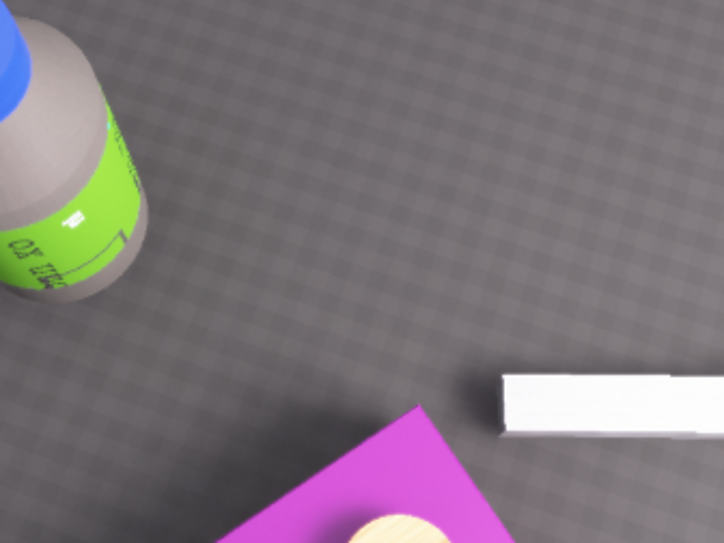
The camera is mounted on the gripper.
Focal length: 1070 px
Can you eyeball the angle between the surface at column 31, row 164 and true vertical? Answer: 32 deg
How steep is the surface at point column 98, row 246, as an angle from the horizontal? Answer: 90 deg
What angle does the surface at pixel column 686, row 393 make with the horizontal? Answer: 0 deg
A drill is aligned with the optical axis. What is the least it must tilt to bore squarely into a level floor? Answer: 17 deg
